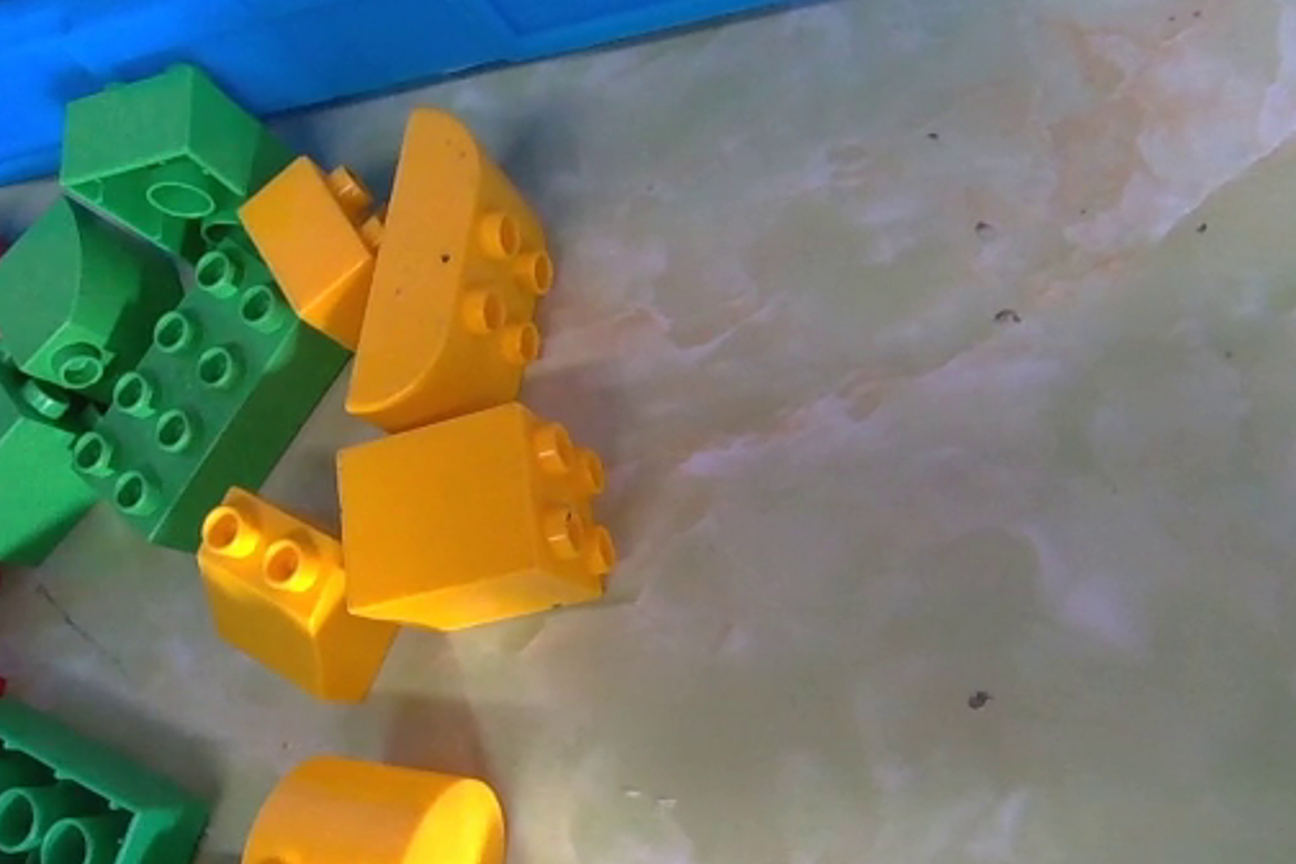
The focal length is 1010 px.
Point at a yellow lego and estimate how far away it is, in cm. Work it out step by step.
Location: (469, 510)
Edges: (346, 545), (597, 492)
Size in the image = sqrt((597 - 346)**2 + (545 - 492)**2) = 257 px
True size ~ 4.9 cm
Distance = focal length * true size / size in the image = 1010 * 4.9 / 257 = 19.3 cm
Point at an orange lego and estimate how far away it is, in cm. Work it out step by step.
Location: (315, 227)
Edges: (278, 281), (378, 222)
Size in the image = sqrt((378 - 278)**2 + (281 - 222)**2) = 116 px
True size ~ 2.3 cm
Distance = focal length * true size / size in the image = 1010 * 2.3 / 116 = 20.0 cm
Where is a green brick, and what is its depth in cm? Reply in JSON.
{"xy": [29, 811], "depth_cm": 21.4}
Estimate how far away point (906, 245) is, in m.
0.20
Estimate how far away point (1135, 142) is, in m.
0.19
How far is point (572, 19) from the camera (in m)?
0.19
